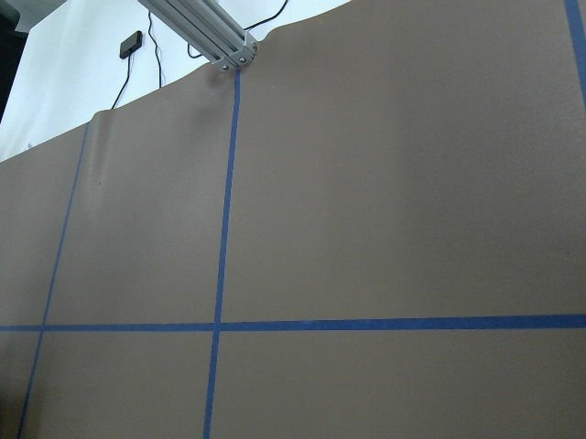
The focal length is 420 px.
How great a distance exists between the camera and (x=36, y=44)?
1.472 m

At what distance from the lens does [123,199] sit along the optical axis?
0.690 metres

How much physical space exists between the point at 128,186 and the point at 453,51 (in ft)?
1.703

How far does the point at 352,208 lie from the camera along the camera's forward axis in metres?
0.445

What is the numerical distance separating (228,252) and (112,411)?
0.269 meters

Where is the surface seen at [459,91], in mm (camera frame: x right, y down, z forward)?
(163, -124, 416)

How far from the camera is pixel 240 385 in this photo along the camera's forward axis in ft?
1.508

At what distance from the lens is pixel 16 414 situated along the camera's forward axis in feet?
2.239

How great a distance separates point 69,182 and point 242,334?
0.535 metres

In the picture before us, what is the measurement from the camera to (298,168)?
502 millimetres

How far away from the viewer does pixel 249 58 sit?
1.969 ft

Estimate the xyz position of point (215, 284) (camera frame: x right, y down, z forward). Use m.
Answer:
(-0.096, 0.083, 0.522)

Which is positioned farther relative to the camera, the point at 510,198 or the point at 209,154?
the point at 209,154

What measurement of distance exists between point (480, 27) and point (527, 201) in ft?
0.626

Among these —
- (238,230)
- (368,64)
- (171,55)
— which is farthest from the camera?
(171,55)

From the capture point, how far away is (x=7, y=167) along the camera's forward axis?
997mm

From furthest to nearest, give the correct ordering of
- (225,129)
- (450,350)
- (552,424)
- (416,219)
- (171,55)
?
(171,55) → (225,129) → (416,219) → (450,350) → (552,424)

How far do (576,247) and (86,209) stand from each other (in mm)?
720

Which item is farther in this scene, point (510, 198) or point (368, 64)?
point (368, 64)

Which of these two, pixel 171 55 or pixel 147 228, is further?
pixel 171 55

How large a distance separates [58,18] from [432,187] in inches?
60.05

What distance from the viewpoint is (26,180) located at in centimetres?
92.0

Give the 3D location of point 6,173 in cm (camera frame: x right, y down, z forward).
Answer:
(-67.4, -10.5, 99.0)
